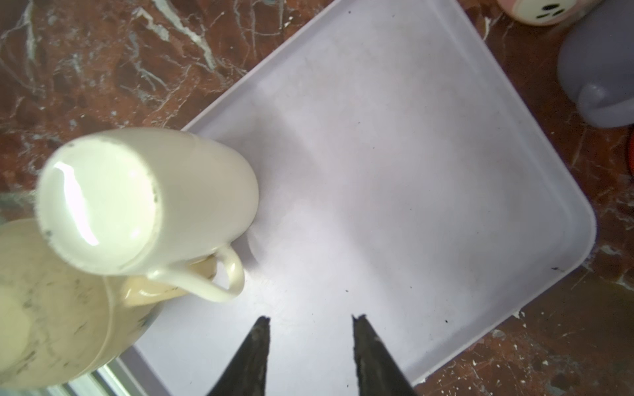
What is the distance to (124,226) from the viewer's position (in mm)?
91

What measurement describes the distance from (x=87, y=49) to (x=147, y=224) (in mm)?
207

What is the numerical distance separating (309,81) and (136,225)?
0.16m

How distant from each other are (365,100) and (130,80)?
0.20 m

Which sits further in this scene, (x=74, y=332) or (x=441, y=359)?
(x=441, y=359)

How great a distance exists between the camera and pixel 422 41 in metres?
0.18

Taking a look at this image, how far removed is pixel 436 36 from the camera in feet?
0.59

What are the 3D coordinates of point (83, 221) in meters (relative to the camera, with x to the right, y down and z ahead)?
(-0.092, 0.008, 0.091)

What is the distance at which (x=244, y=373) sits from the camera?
0.06 metres

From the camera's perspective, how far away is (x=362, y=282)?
0.19 m

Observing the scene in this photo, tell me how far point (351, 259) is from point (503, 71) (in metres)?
0.18

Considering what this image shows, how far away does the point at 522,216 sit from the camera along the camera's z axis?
18.6 centimetres

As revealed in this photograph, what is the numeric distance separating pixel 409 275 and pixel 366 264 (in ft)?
0.12

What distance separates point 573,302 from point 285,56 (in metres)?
0.31

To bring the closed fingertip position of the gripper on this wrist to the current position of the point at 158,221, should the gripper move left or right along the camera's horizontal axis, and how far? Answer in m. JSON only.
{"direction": "left", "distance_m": 0.059}

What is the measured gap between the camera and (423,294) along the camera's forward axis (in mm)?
192

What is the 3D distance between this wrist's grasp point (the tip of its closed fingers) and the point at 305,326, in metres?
0.12

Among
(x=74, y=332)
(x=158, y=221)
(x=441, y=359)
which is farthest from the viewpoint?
(x=441, y=359)

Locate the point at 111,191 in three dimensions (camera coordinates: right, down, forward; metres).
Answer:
(-0.080, -0.003, 0.090)

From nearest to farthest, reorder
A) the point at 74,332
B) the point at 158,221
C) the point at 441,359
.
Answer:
the point at 158,221, the point at 74,332, the point at 441,359

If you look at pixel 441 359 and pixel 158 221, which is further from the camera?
pixel 441 359

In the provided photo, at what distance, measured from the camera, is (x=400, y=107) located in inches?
7.27

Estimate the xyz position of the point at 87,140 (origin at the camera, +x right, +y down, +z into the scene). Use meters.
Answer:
(-0.088, -0.022, 0.089)

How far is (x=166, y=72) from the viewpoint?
0.627ft

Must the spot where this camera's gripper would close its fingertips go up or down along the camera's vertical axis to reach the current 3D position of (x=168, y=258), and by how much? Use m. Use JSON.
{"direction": "up", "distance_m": 0.025}

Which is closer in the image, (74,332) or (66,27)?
(74,332)

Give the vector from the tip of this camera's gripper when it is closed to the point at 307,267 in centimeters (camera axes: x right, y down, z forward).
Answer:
(0.0, 0.5, 10.0)
